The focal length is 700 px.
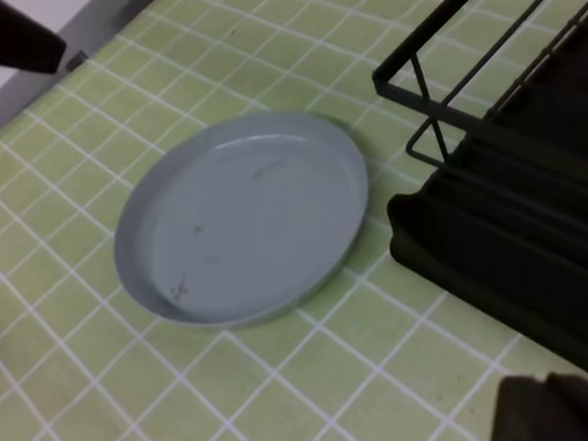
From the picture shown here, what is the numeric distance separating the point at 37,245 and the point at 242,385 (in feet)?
0.765

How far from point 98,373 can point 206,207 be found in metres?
0.145

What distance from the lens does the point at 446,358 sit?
15.61 inches

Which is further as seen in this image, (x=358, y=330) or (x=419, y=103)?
(x=358, y=330)

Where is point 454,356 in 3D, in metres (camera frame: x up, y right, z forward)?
(-0.076, 0.089, 0.396)

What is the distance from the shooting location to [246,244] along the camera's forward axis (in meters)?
0.494

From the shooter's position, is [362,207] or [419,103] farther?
[362,207]

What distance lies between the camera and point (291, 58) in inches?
24.19

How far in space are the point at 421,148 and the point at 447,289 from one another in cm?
12.2

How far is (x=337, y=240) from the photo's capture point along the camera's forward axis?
1.545 ft

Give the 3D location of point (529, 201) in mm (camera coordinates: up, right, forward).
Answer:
(11, 141, 432)

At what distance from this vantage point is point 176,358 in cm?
45.0

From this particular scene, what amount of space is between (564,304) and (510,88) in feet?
0.555

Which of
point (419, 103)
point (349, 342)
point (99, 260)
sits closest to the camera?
point (419, 103)

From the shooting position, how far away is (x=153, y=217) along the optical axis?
0.533 metres

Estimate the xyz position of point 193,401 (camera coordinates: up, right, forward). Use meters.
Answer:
(-0.111, -0.062, 0.428)

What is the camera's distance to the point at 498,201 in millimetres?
440

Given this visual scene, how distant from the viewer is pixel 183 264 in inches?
19.62

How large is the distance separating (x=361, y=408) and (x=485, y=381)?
6.9 cm

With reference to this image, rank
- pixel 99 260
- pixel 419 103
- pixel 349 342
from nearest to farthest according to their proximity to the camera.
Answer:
pixel 419 103 → pixel 349 342 → pixel 99 260

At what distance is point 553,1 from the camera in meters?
0.551

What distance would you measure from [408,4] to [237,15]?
6.61 inches

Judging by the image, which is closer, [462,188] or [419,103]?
[419,103]
